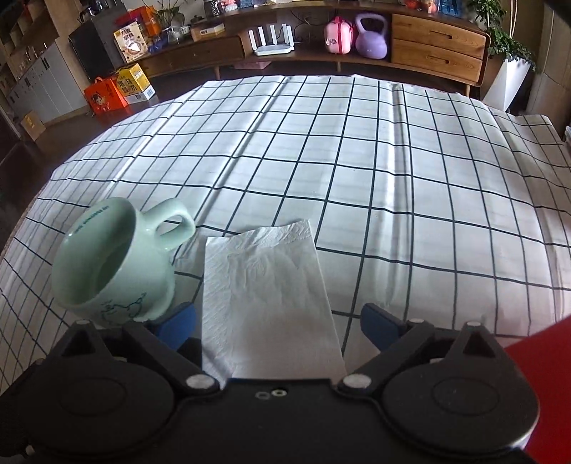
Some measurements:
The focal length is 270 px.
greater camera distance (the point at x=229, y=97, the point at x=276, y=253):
The point at x=229, y=97.
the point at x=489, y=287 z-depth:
15.8 cm.
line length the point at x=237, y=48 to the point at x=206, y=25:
29.5 cm.
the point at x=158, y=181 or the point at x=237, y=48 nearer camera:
The point at x=158, y=181.
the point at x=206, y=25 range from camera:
121.0 cm.
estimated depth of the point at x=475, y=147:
23.8 cm.
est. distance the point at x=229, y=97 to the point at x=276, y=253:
29.5 cm.
